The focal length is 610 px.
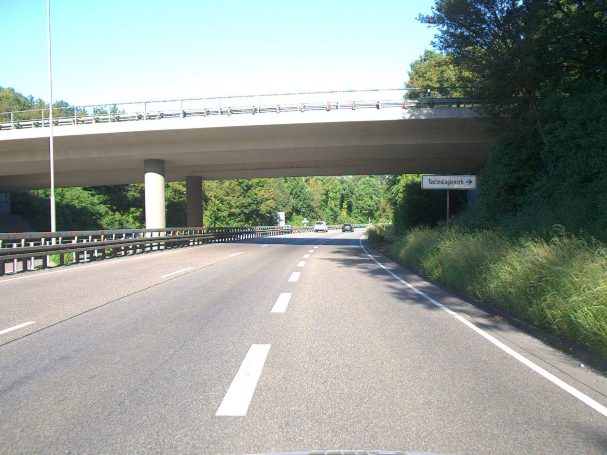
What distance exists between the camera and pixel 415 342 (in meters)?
8.32

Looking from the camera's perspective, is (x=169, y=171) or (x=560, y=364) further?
(x=169, y=171)

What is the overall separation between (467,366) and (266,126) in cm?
2666

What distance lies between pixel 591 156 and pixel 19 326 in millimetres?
16019

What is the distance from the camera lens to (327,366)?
6.78 metres

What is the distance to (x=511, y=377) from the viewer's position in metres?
6.33

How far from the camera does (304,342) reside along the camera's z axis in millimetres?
8072

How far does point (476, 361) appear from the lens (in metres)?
7.00

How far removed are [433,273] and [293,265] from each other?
7.11 metres

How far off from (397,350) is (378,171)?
38733 mm

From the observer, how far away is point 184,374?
6.41 metres

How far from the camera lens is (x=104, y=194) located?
237ft

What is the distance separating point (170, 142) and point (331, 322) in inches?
1078

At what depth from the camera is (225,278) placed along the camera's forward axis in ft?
56.8

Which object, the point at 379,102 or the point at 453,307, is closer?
the point at 453,307

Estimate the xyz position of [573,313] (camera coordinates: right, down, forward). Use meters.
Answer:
(3.57, 1.07, 7.97)

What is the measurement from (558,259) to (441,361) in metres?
3.52

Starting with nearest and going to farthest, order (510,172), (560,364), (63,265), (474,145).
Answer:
(560,364) → (63,265) → (510,172) → (474,145)

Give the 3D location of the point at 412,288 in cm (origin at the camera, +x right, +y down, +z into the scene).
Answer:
(272, 145, 1515)

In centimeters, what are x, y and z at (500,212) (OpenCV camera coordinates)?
(786, -59, 2423)

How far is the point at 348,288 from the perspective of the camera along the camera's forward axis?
15014 millimetres

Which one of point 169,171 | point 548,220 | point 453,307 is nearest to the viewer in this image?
point 453,307

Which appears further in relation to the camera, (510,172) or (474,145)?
(474,145)
